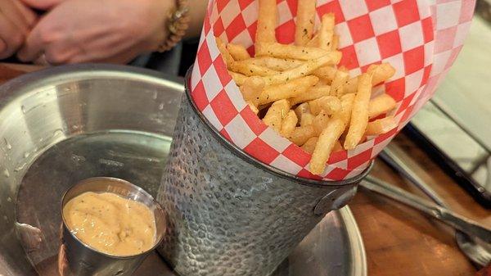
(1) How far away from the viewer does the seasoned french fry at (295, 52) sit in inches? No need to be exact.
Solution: About 19 in.
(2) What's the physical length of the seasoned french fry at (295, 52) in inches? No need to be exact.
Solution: About 2 in.
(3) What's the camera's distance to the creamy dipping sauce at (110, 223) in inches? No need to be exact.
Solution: About 19 in.
